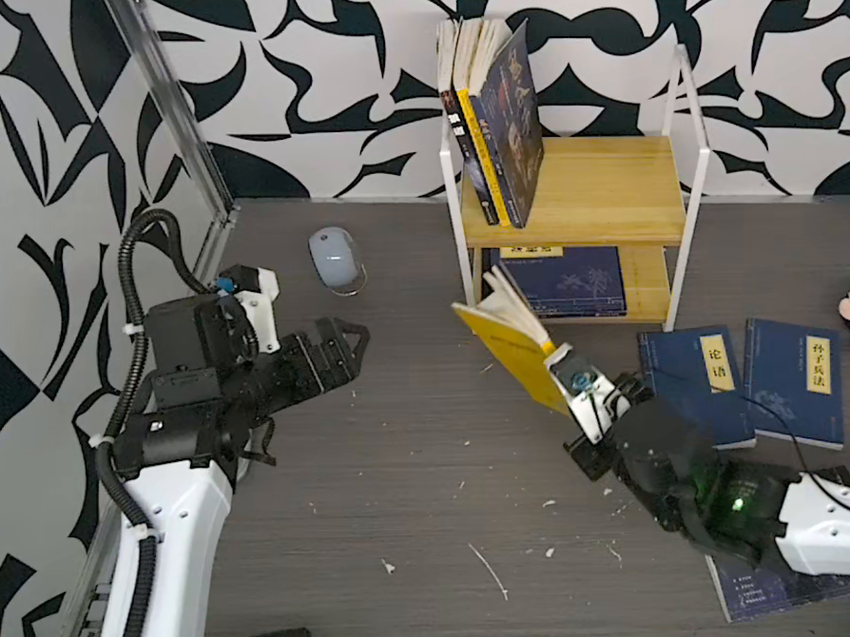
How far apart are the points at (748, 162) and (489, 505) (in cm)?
72.9
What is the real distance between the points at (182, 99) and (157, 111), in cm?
4.0
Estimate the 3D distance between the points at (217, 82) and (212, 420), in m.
0.747
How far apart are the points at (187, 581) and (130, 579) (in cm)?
3.3
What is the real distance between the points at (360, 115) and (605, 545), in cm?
74.0
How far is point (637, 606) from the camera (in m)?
0.825
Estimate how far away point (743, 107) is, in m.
1.154
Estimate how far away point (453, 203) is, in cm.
84.6
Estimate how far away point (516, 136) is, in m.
0.890
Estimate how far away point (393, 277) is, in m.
1.143
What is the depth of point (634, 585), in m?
0.843
